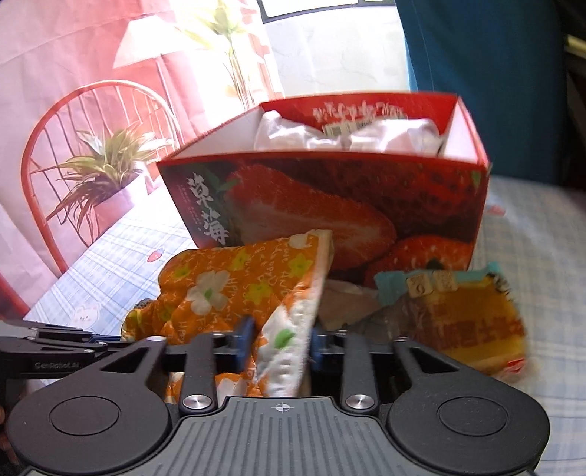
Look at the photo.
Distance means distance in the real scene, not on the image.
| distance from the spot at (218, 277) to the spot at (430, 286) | 14.8 cm |
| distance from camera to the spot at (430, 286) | 17.1 cm |
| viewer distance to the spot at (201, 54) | 61.9 cm |
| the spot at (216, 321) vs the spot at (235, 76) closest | The spot at (216, 321) |
